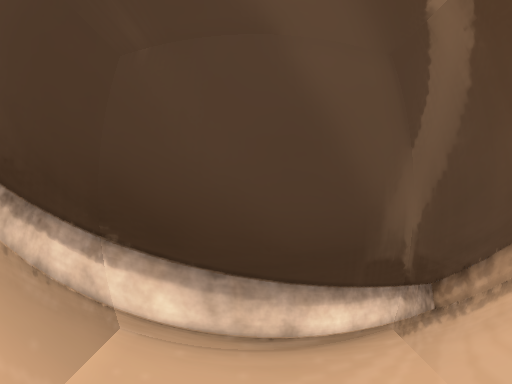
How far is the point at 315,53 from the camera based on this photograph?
0.08 m

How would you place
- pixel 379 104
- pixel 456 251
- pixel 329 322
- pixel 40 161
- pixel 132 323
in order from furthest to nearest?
pixel 329 322 > pixel 456 251 > pixel 132 323 > pixel 40 161 > pixel 379 104

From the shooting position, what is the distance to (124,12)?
60 mm

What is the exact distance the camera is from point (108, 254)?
37.9 cm

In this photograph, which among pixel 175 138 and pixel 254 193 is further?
pixel 254 193

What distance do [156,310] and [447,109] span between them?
21.90 inches

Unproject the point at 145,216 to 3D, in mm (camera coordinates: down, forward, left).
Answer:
(35, 253, 156)

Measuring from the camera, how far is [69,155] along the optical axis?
0.513ft

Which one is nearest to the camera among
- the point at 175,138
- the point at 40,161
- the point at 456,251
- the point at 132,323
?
the point at 175,138

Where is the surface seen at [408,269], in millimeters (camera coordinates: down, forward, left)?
(217, 420, -427)

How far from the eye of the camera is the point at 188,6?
2.53 inches

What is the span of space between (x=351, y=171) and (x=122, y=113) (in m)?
0.18

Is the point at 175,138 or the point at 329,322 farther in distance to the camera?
the point at 329,322

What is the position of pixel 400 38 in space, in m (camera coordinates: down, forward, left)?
(-0.080, 0.063, -0.075)

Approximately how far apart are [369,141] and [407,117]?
3.4cm

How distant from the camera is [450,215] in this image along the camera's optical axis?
0.19 meters

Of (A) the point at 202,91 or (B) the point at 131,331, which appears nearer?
(A) the point at 202,91

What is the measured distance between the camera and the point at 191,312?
15.31 inches

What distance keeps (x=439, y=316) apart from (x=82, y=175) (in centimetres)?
81.4

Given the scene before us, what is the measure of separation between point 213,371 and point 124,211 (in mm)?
238

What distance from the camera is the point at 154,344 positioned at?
0.16 meters

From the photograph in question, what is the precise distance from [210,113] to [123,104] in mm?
67

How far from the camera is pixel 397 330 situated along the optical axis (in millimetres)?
306
